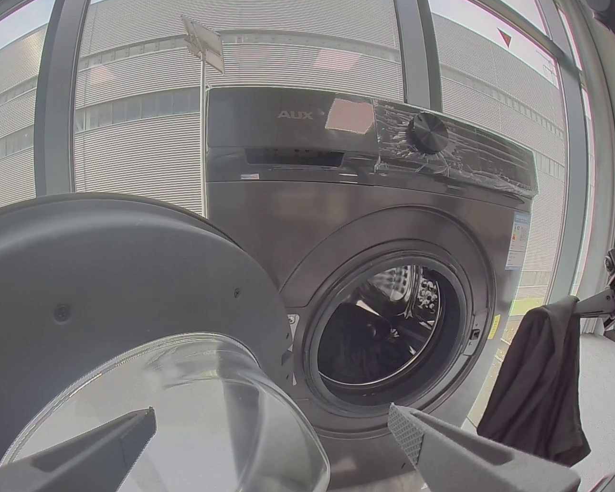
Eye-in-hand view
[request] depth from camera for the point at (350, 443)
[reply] 42.3cm
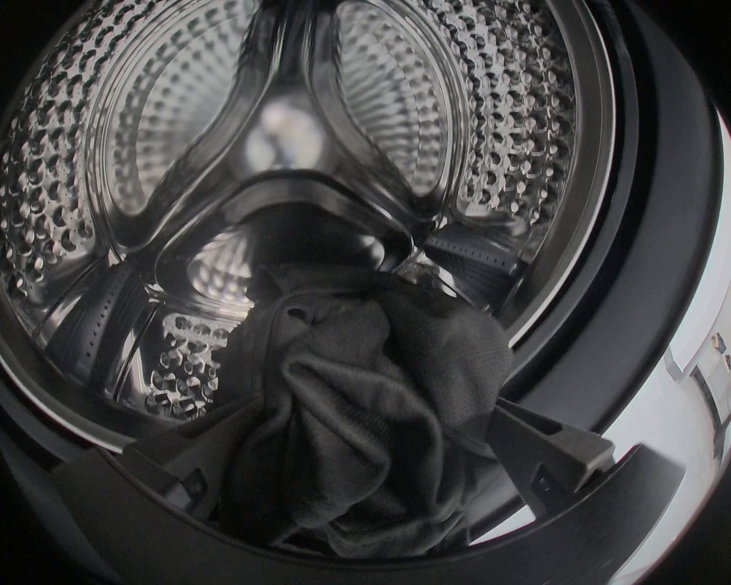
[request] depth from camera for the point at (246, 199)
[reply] 18.5cm
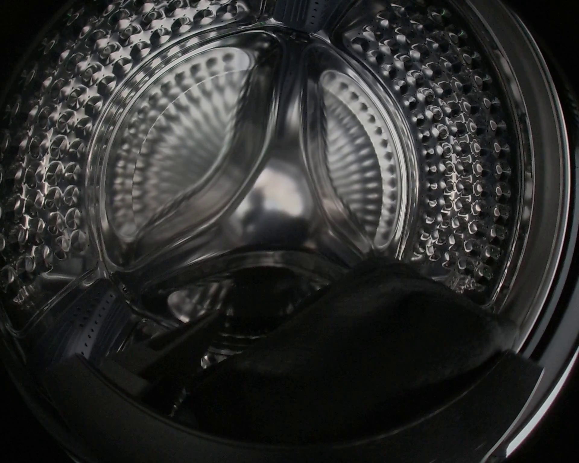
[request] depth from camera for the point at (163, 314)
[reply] 17.3cm
